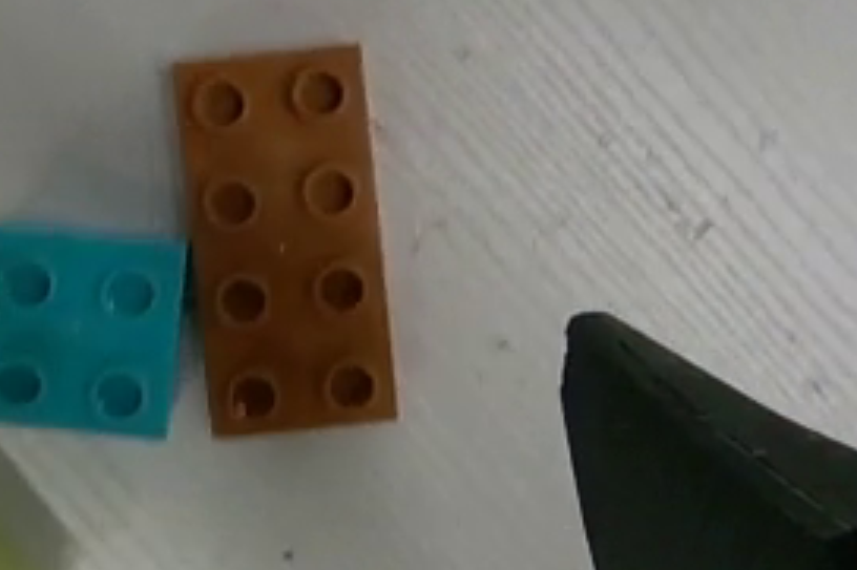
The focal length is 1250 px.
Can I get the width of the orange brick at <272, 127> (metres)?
0.030 metres
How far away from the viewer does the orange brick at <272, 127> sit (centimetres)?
20.3 centimetres
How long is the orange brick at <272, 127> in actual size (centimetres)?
6.1 centimetres
